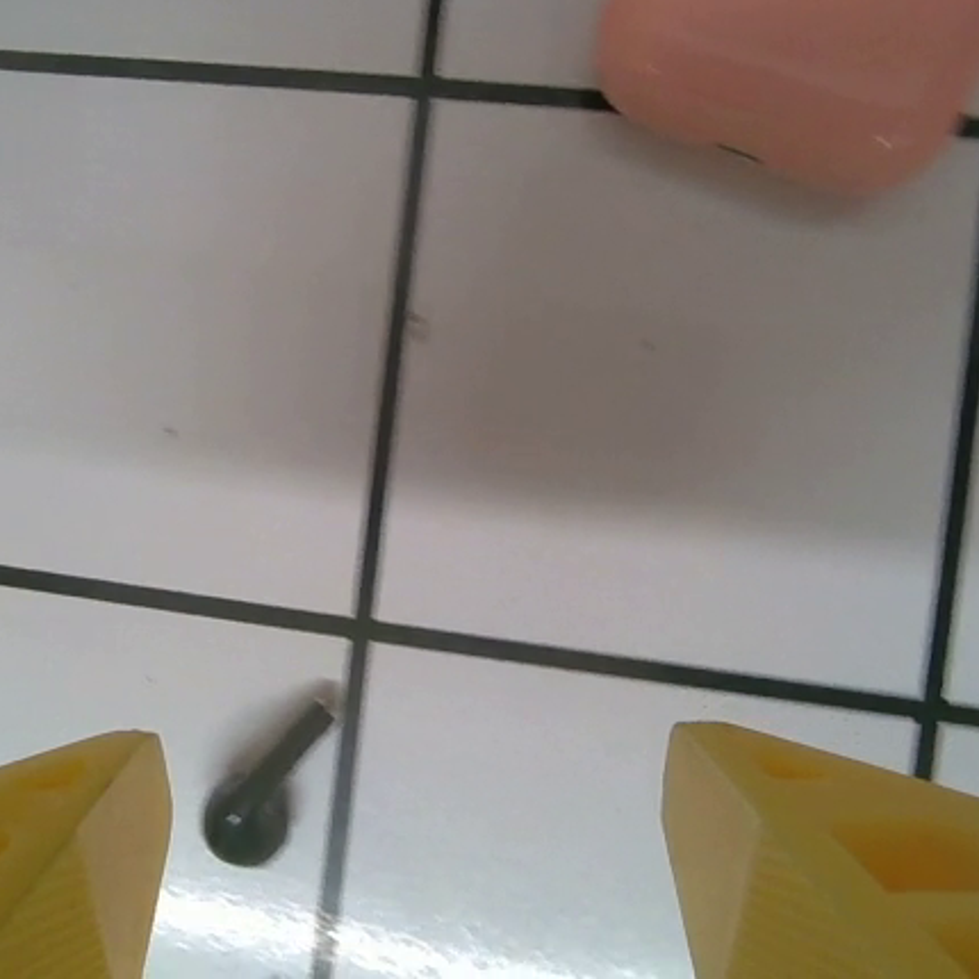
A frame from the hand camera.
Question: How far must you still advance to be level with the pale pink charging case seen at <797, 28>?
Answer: 83 mm.

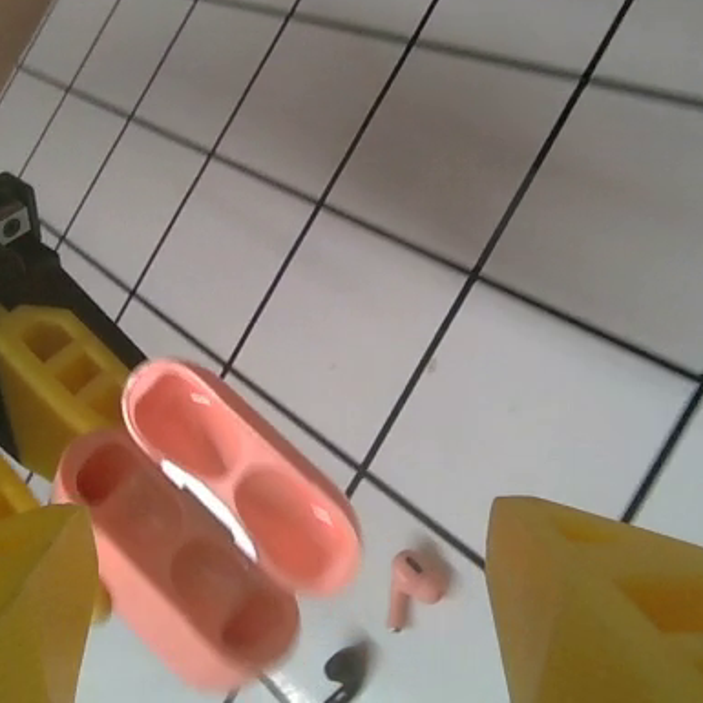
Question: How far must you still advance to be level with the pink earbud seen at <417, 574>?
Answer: 131 mm.

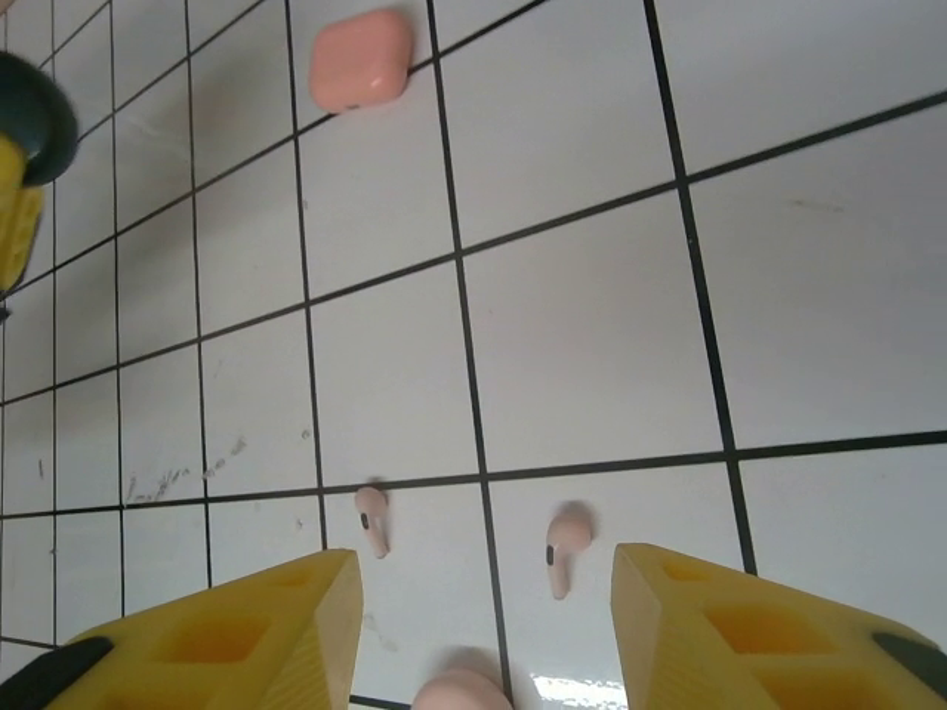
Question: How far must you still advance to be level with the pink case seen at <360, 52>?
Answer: 249 mm.

